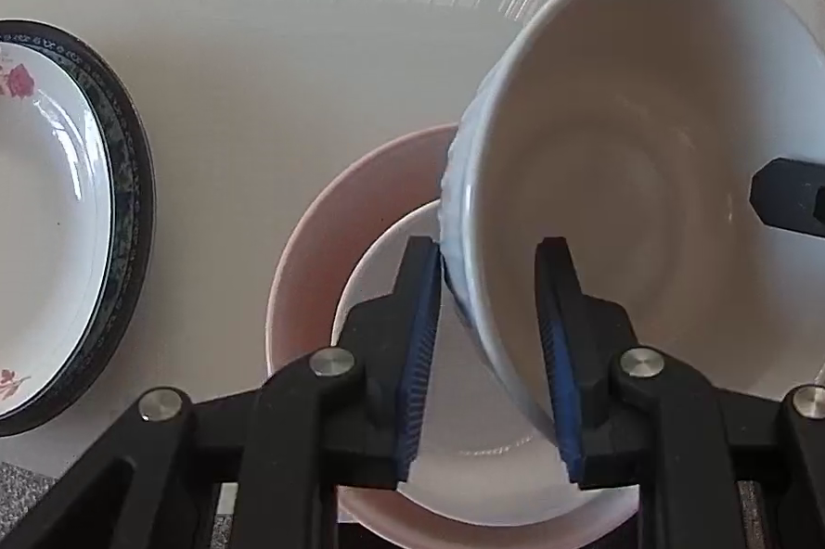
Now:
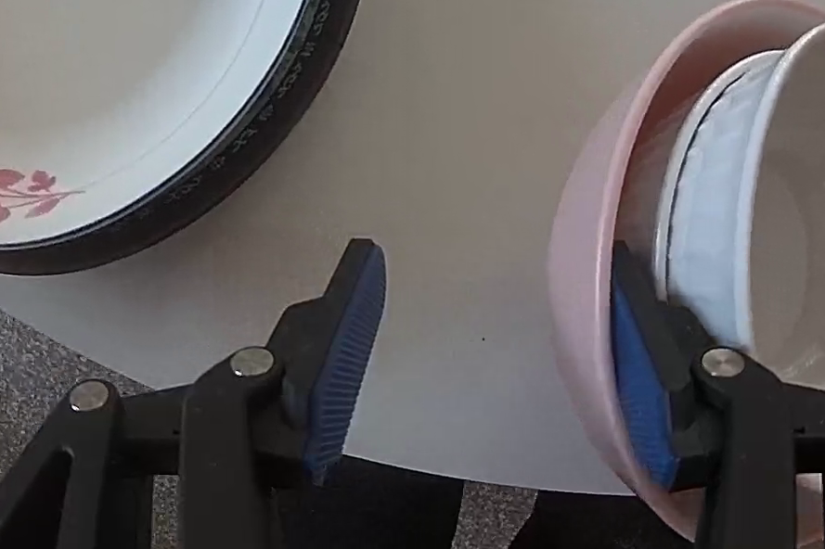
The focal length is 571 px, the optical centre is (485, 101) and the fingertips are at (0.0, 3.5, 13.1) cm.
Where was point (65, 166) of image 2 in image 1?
[17, 363]
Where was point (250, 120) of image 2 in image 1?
[108, 311]
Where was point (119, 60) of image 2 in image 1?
[32, 287]
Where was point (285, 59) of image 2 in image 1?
[111, 269]
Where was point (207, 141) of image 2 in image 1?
[82, 330]
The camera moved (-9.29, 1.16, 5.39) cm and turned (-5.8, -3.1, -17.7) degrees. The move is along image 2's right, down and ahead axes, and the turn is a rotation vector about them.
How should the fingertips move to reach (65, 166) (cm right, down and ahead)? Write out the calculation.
In image 1: (17, 363)
Lens distortion: too large to triangulate
Estimated depth: about 12.0 cm
Right of the camera: about -11.1 cm
Down from the camera: about 1.7 cm
Offset = (right, down, depth) - fingertips = (-11.1, 1.7, 12.0) - (0.0, 3.5, 13.1) = (-11.1, -1.8, -1.1) cm
Would the fingertips close on that exact spot? no
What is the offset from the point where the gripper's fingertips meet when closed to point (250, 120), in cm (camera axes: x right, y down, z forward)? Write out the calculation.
In image 1: (108, 311)
Lens distortion: too large to triangulate
Estimated depth: about 12.6 cm
Right of the camera: about -5.5 cm
Down from the camera: about 0.4 cm
Offset = (right, down, depth) - fingertips = (-5.5, 0.4, 12.6) - (0.0, 3.5, 13.1) = (-5.5, -3.1, -0.5) cm
Would the fingertips close on that exact spot? no
